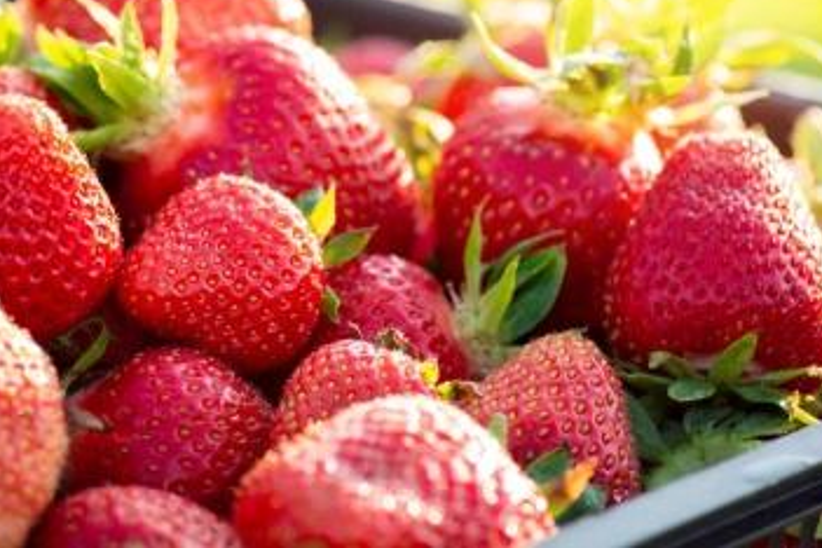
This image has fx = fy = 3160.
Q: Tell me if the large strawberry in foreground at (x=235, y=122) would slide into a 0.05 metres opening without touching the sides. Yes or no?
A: Yes
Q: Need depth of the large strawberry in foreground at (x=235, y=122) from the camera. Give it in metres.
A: Estimated at 0.416 metres.
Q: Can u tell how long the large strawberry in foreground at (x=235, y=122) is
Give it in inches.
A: I'd guess 2.0 inches.
